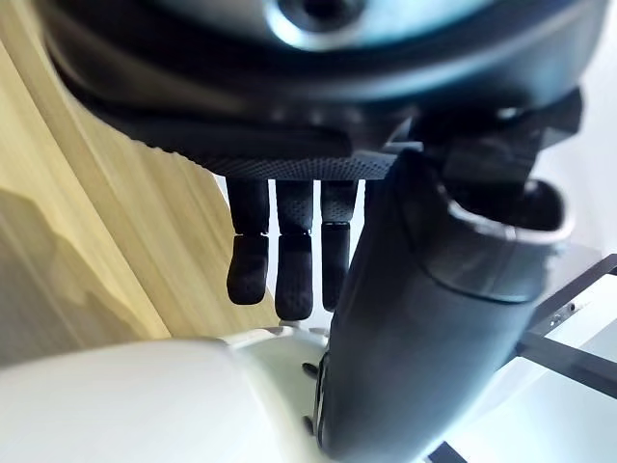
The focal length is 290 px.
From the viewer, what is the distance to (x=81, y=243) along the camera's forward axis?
0.470ft

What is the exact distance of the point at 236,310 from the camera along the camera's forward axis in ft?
0.617

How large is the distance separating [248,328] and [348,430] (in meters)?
0.138

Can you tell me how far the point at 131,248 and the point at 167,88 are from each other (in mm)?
144

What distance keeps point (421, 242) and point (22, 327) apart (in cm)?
12.9

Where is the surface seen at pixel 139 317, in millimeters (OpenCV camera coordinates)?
(-103, 41, 163)

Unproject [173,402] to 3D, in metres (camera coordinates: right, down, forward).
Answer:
(-0.048, 0.051, 0.094)

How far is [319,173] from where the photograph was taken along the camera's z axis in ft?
0.236

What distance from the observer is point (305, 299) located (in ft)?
0.397

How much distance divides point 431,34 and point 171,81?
3.9 centimetres

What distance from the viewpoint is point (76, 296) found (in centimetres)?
12.5

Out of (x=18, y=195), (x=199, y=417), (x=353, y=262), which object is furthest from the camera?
(x=18, y=195)

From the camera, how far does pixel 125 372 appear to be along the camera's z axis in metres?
0.089

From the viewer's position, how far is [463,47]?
1.58 inches

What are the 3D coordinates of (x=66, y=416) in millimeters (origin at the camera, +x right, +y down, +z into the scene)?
(-56, 37, 62)

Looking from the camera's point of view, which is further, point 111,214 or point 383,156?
point 111,214

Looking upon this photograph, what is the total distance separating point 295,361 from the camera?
0.114m

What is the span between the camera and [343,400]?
63 mm

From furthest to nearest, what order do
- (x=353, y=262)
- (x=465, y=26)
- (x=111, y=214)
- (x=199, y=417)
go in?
1. (x=111, y=214)
2. (x=199, y=417)
3. (x=353, y=262)
4. (x=465, y=26)

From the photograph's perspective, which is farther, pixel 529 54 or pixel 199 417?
pixel 199 417

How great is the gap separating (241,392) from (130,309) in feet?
0.317

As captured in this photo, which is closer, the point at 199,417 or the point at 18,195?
the point at 199,417
